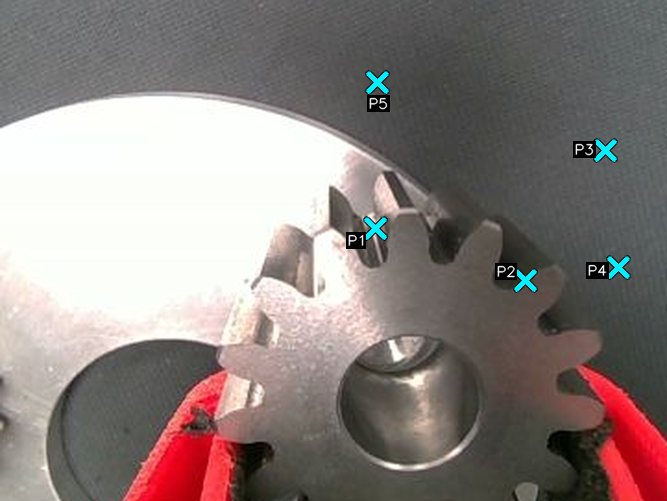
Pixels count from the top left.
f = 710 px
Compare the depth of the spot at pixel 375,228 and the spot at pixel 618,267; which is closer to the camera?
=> It looks like the spot at pixel 375,228 is nearer.
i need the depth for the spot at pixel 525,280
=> Close to 7.2 centimeters.
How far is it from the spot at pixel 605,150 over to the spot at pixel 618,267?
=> My estimate is 2.3 centimeters.
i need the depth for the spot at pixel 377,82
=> Looks like 12.4 centimeters.
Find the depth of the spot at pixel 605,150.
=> It's about 12.9 centimeters away.
